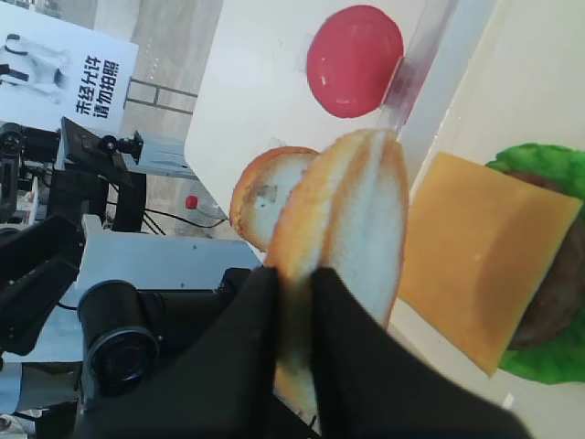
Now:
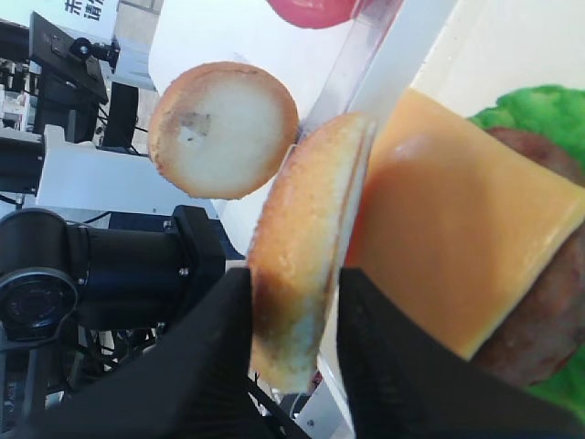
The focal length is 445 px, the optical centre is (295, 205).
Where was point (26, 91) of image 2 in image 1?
[35, 188]
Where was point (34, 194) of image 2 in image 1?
[75, 279]
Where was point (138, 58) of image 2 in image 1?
[159, 148]
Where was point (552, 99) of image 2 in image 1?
[531, 152]
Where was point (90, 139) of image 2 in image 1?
[103, 226]
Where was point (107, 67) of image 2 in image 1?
[130, 159]
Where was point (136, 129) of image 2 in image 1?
[145, 214]
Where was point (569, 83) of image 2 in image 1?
[542, 141]
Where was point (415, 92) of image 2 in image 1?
[444, 153]
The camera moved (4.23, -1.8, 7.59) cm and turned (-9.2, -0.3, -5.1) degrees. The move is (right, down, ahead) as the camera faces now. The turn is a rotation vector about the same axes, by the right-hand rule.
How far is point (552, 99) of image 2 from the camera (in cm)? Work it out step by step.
In image 1: (531, 152)
Lens distortion: small
Corrected for the turn = (531, 152) rotated by (9.2, 0.3, 5.1) degrees = (548, 100)
Disparity in x = 548 - 552 = -4 px, too small to triangulate
Estimated depth: about 15.7 cm
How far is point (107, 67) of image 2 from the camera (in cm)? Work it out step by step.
In image 1: (130, 159)
Lens distortion: small
Corrected for the turn = (130, 159) rotated by (9.2, 0.3, 5.1) degrees = (135, 70)
Disparity in x = 135 - 107 = 28 px
Pixels from centre = 135 - 295 = -160 px
Depth = (focal length * move right - pixels from centre * move ahead) / disparity = (445 * 4.23 - (-160) * 7.59) / 28 = (1882.35 - (-1214.4)) / 28 = 3096.75 / 28 = 110.6 cm
